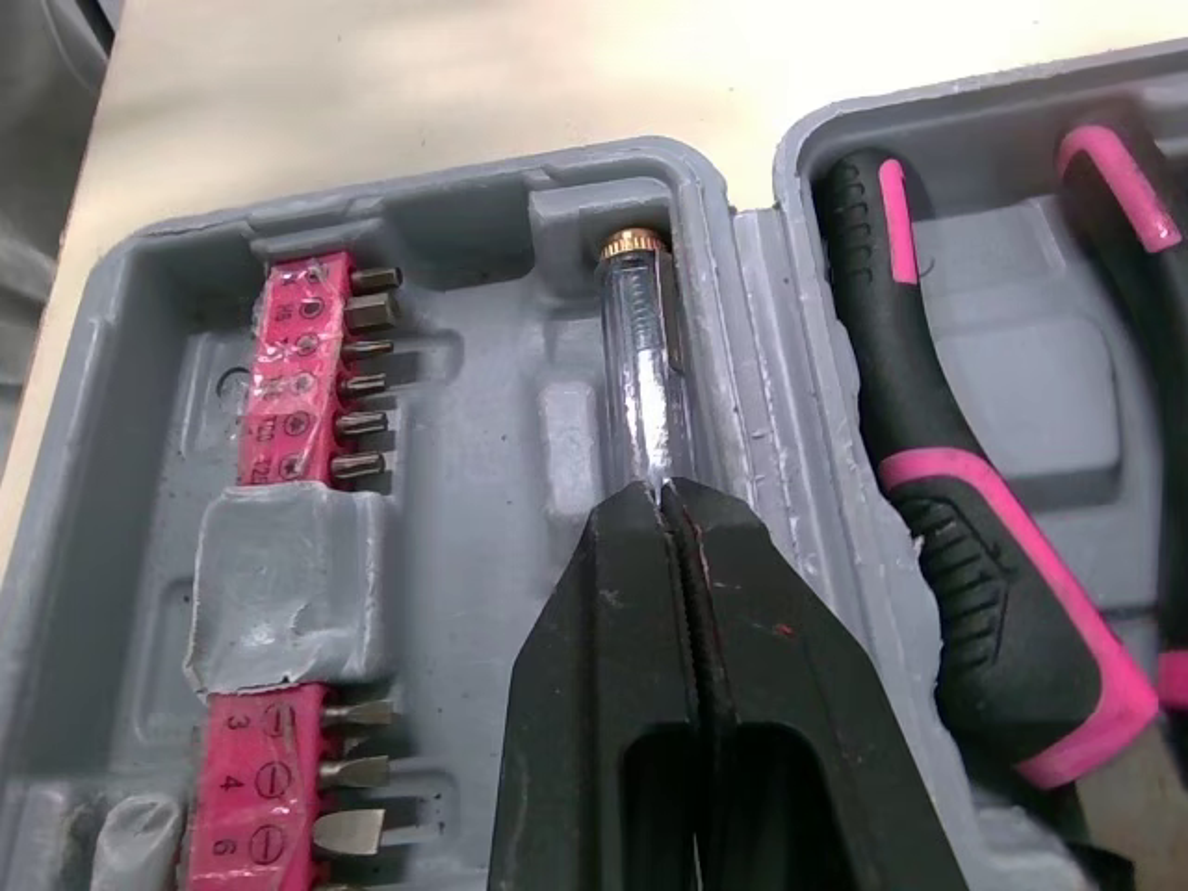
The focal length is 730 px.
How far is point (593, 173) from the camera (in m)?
0.124
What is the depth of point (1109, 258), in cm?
11.2
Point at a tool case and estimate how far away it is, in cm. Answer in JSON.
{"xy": [422, 570], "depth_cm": 11.3}
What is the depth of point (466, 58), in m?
0.168
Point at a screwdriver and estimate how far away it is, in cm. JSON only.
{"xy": [1042, 687], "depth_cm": 8.3}
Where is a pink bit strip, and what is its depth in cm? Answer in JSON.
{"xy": [1127, 704], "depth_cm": 8.0}
